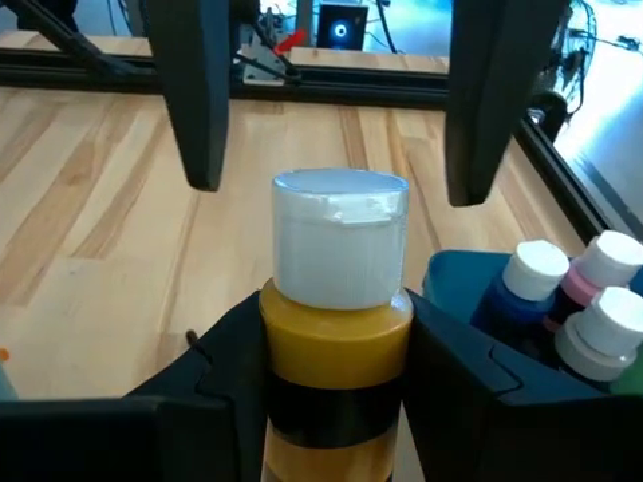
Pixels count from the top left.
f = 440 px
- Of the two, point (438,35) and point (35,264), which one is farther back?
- Point (438,35)
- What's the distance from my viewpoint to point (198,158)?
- 7.7 centimeters
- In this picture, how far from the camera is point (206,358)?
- 7.0 centimeters
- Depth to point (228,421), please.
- 6.1 centimeters
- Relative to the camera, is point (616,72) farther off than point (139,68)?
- Yes
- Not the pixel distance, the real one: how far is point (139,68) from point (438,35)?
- 316.3 centimeters
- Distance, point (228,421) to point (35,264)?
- 33.5 centimeters
